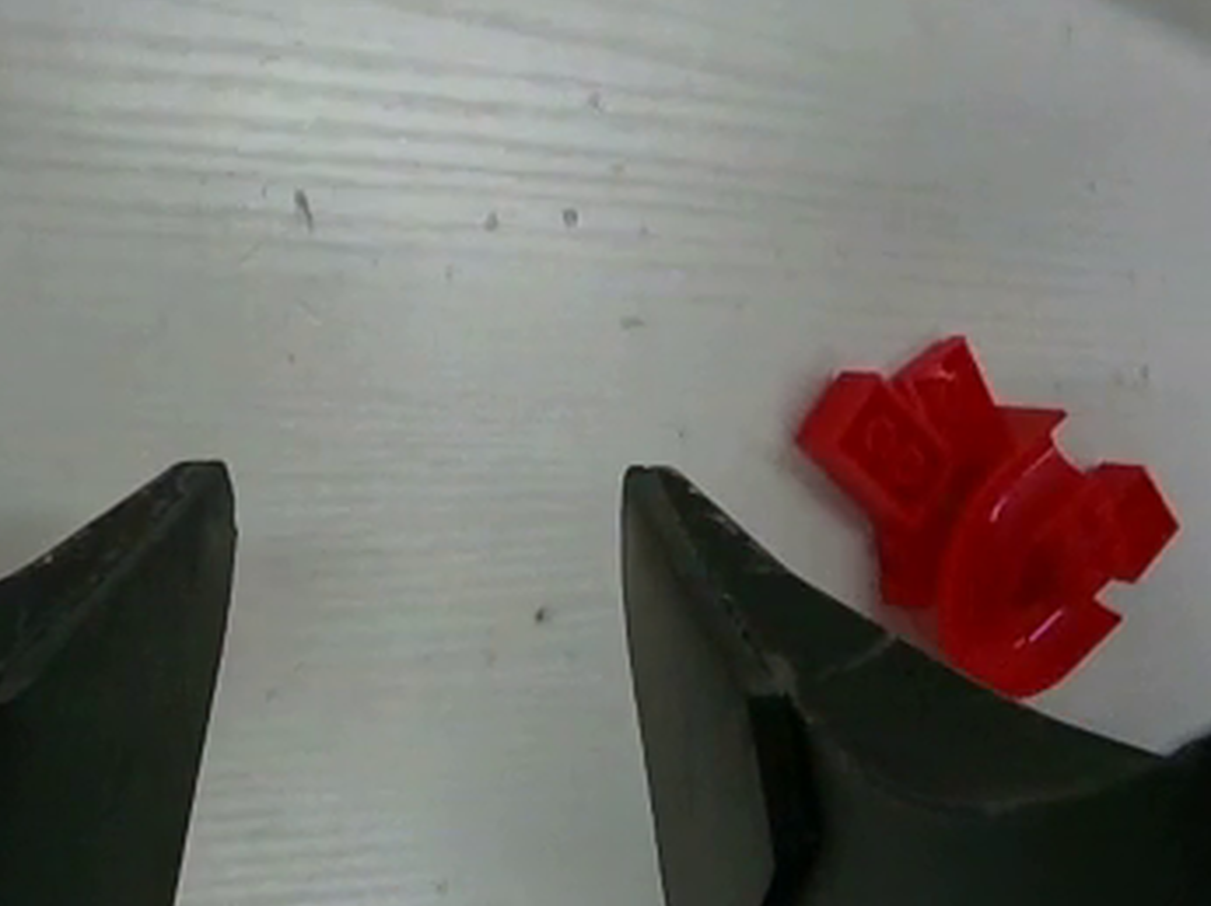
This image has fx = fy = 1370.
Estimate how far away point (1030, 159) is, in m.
0.26
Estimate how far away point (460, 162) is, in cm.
20.9
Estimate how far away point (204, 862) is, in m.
0.19
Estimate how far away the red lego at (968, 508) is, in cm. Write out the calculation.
Real size ≈ 4.3 cm
Endpoints: (898, 606), (1040, 411)
Size in the image = √((1040 − 898)² + (606 − 411)²) = 241 px
Distance from the camera = focal length × real size / size in the image = 1370 × 4.3 / 241 = 24.4 cm
